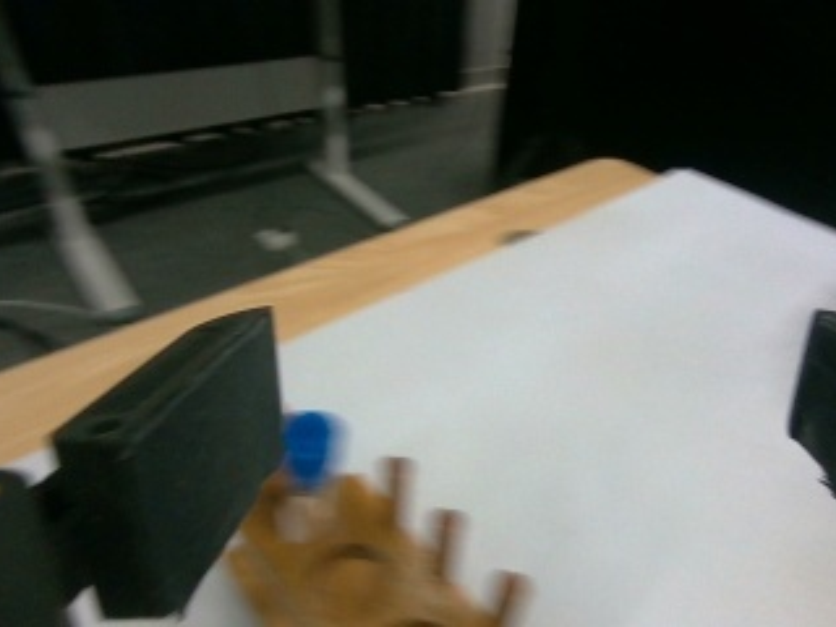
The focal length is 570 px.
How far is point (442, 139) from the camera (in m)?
2.29
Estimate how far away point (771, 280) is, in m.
0.48
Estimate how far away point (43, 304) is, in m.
1.29
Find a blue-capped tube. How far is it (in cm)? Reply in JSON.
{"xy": [309, 453], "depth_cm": 15.2}
